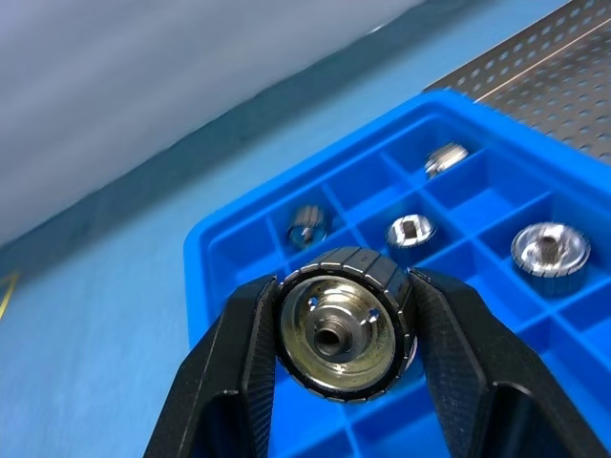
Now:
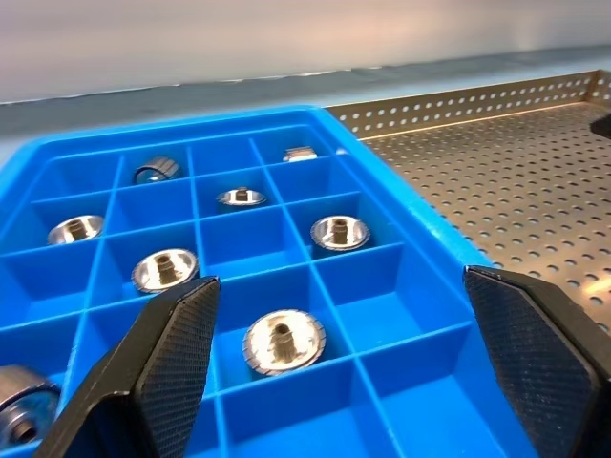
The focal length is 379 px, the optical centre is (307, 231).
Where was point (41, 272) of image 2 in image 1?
hidden
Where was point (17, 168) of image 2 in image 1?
[194, 271]
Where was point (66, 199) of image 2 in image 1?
hidden
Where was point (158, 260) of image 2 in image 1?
hidden
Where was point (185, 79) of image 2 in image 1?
[260, 87]
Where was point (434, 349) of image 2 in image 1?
out of view
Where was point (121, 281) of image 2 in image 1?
hidden
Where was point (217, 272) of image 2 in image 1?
hidden
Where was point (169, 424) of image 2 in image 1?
on the gripper
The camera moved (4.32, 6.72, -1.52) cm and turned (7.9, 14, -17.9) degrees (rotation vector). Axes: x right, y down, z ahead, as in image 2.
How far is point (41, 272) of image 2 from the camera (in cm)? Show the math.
Match in image 1: hidden, so can't triangulate
Depth by eye ≈ 20.0 cm
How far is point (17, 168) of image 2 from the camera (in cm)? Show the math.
Match in image 1: (194, 271)
Lens distortion: too large to triangulate
Depth by eye ≈ 24.1 cm
